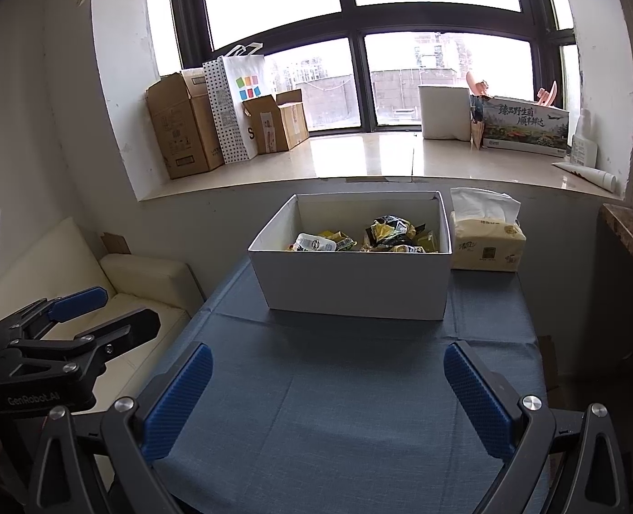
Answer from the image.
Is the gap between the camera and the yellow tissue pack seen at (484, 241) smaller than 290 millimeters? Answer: no
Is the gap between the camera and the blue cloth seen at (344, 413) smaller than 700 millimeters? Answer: yes
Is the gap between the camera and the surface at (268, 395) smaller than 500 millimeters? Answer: yes
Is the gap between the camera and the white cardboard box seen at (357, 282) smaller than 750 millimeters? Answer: yes
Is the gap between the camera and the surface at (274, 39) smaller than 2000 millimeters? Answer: yes
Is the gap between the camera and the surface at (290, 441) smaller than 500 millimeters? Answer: yes
